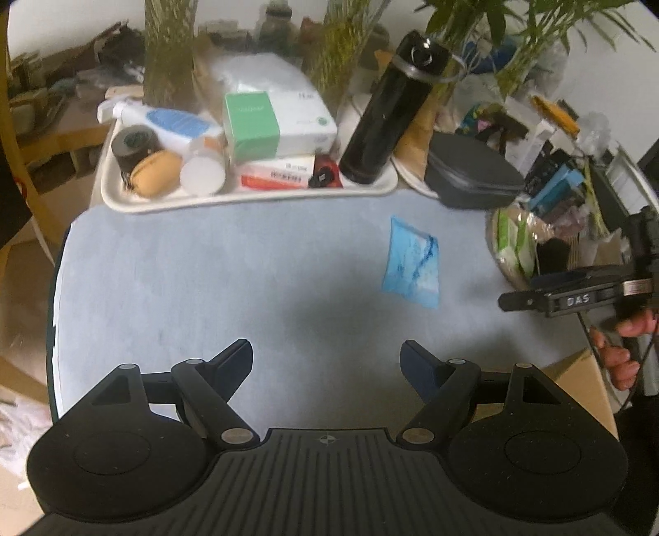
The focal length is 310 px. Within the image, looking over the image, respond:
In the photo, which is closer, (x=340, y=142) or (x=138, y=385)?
(x=138, y=385)

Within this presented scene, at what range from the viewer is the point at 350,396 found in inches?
11.23

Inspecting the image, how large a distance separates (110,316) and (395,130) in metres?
0.399

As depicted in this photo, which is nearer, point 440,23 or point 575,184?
point 440,23

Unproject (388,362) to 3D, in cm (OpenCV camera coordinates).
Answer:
(6.6, 9.4, 31.5)

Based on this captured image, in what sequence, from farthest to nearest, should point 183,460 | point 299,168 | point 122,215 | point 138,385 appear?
point 299,168 → point 122,215 → point 138,385 → point 183,460

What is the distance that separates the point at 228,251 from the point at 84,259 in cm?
17.4

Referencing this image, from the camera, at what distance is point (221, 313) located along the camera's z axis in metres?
0.285

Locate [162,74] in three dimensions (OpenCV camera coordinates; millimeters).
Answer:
(-230, -281, 314)

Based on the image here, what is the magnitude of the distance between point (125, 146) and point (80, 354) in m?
0.247

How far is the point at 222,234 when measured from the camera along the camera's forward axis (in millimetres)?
327

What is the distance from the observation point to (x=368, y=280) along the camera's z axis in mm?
358

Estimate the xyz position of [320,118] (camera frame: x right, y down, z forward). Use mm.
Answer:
(-8, -193, 345)

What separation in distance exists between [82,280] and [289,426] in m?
0.265

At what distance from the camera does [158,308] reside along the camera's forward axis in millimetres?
266

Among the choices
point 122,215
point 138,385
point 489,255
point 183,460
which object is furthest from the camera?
point 489,255

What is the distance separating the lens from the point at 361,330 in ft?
1.063

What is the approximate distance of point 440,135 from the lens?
1.535ft

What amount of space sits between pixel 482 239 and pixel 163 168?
48.9 cm

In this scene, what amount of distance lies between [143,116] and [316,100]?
24.2cm

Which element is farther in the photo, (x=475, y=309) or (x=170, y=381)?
(x=475, y=309)

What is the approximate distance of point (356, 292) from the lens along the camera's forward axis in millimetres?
345

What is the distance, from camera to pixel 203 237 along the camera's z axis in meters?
0.317
